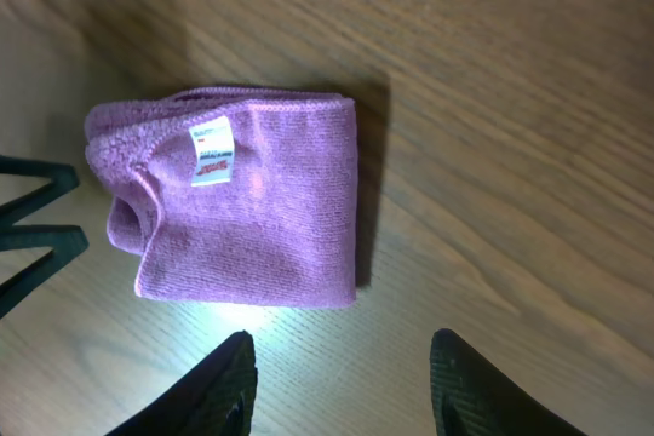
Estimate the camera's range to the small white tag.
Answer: Roughly 20.2 cm.
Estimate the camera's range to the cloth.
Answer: Roughly 23.0 cm.
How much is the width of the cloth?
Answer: I'd put it at 14.3 cm.
